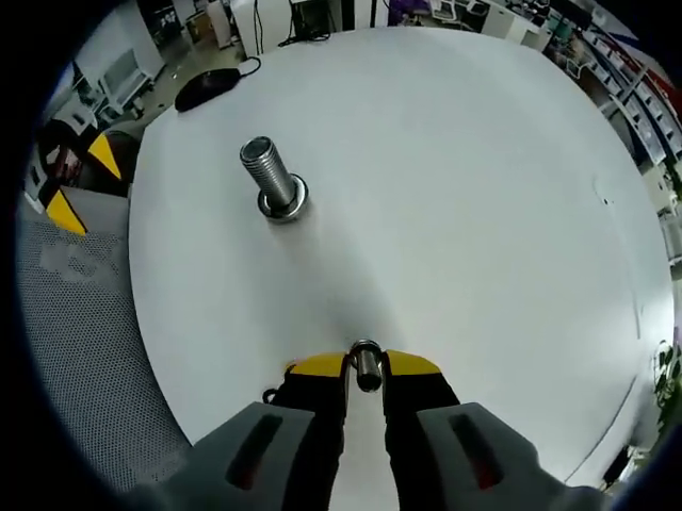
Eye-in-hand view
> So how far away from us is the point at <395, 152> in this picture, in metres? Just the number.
0.179
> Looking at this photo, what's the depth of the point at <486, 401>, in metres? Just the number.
0.126
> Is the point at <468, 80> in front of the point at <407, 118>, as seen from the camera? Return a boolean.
False
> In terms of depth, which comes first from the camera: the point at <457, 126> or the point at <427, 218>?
point at <427, 218>
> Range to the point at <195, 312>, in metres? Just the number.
0.144
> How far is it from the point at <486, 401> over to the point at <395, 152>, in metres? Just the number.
0.222
